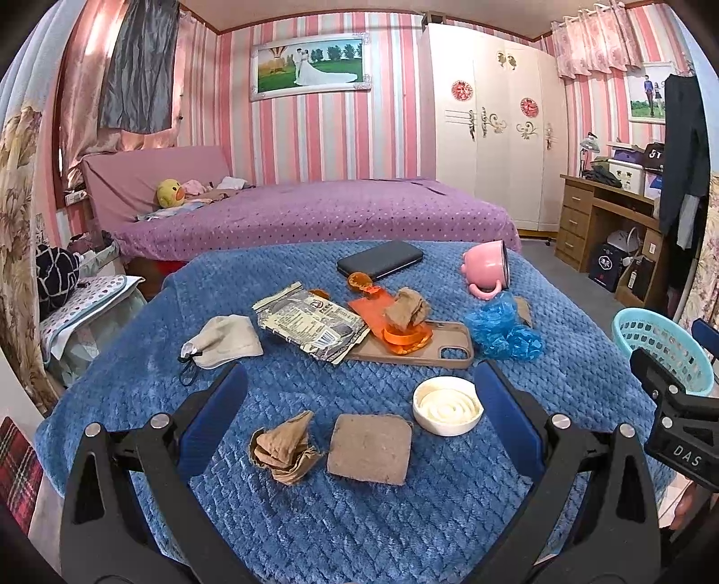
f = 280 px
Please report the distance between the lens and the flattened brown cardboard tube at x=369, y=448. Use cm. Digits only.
16.4
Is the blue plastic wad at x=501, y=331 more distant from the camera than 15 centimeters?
yes
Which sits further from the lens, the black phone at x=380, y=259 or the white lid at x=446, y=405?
black phone
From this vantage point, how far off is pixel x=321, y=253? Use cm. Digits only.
54.2
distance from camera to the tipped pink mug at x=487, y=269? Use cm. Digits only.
39.2
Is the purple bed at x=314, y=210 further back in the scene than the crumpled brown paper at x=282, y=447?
yes
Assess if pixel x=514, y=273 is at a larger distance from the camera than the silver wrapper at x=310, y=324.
yes
